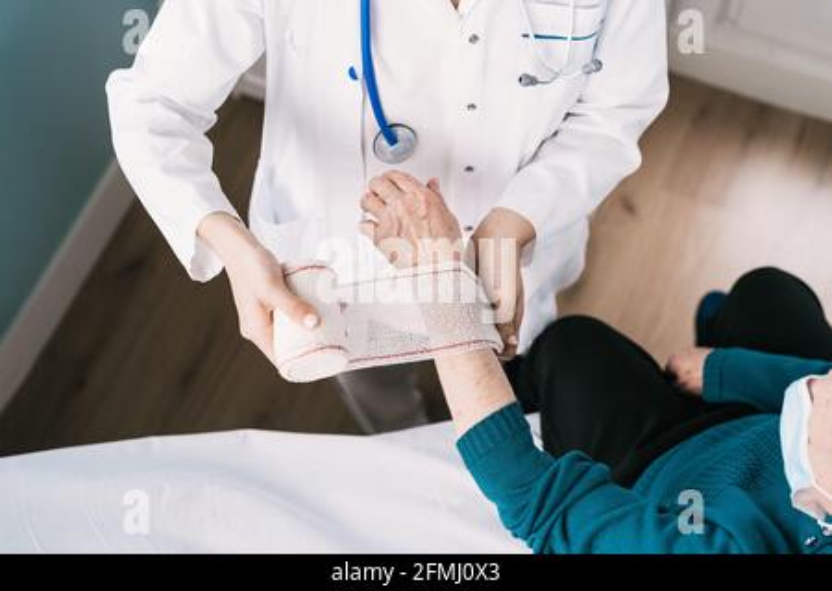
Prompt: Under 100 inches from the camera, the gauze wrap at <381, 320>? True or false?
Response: True.

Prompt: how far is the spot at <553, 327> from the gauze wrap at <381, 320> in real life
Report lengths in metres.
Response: Approx. 0.623 metres.

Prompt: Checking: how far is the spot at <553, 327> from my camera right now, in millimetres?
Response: Approx. 2267 millimetres.

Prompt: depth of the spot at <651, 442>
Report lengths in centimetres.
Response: Approx. 204.9 centimetres.

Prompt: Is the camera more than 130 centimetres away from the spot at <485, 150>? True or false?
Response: True.

